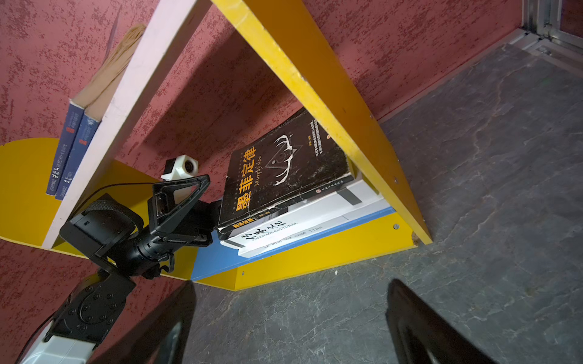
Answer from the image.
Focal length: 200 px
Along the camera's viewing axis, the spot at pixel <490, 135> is 0.339 m out.
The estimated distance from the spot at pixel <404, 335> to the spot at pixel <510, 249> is 0.312 m.
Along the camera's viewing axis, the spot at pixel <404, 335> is 0.079 m out.
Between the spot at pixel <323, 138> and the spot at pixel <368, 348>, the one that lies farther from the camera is the spot at pixel <368, 348>.
